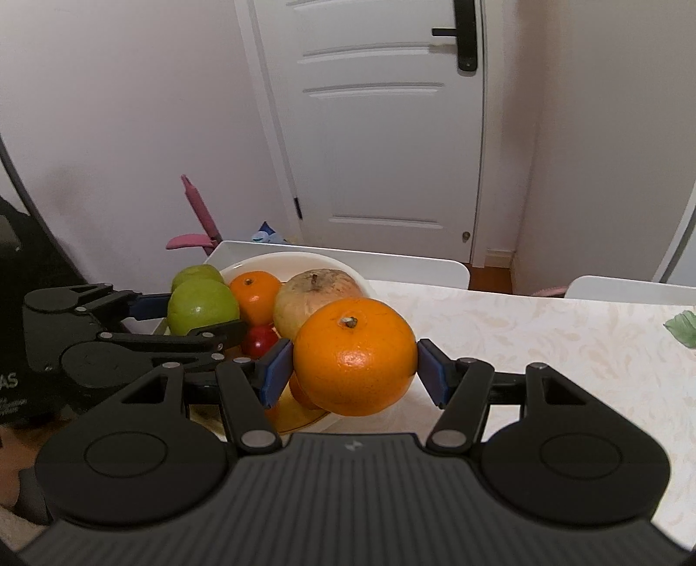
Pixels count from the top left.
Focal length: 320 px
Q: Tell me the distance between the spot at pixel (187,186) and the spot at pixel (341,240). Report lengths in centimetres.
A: 109.4 cm
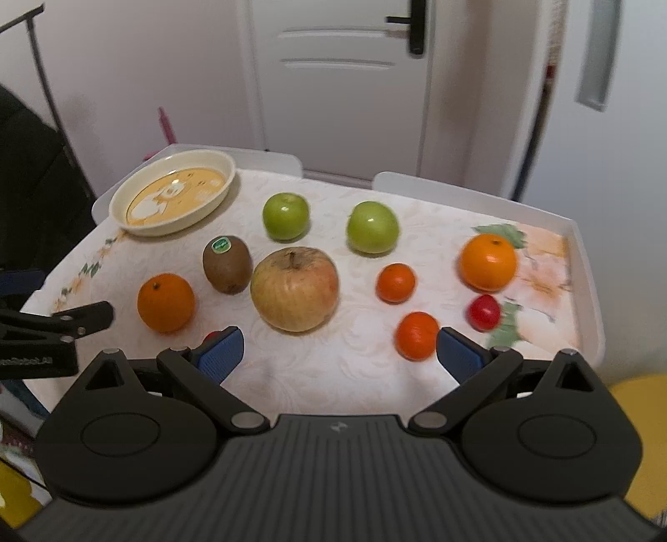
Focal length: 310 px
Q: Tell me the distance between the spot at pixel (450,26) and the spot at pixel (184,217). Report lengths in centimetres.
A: 108.0 cm
